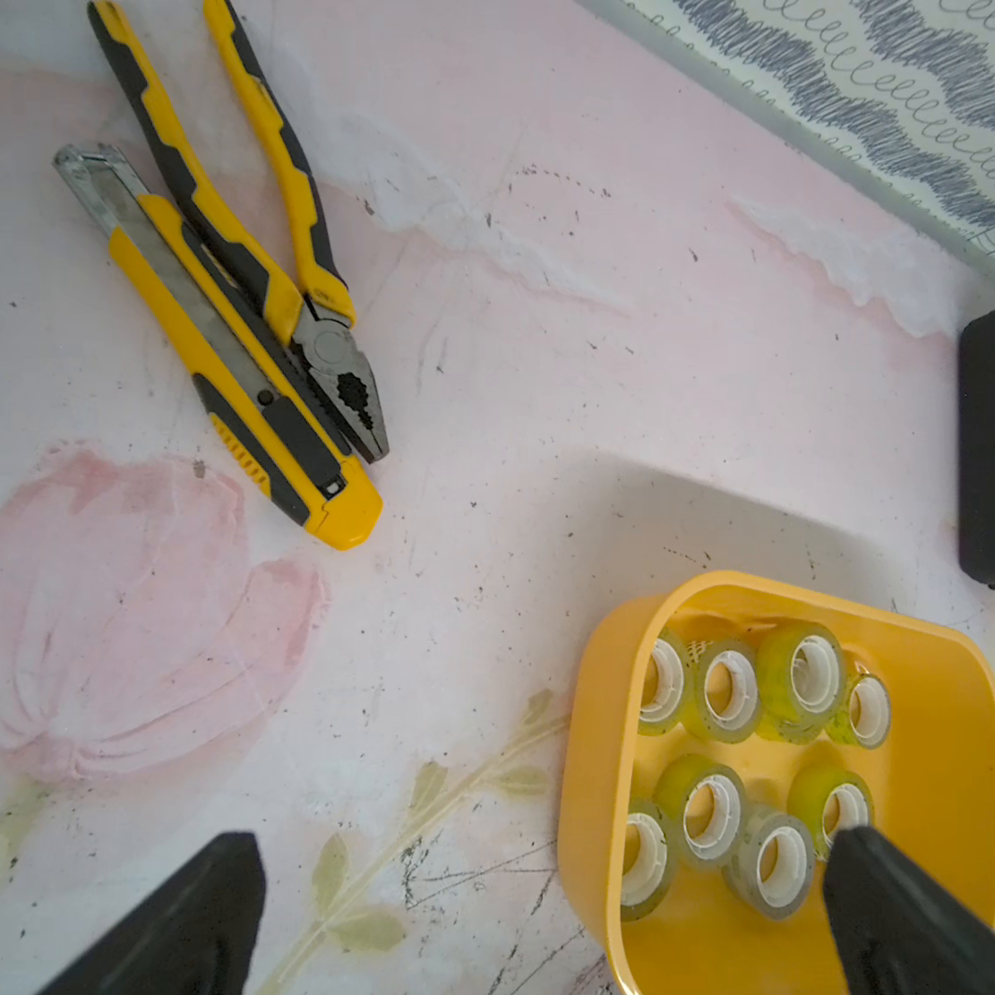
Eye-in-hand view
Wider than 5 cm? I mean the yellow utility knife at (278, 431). Nope
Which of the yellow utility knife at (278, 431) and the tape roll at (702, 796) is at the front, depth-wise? The yellow utility knife is nearer.
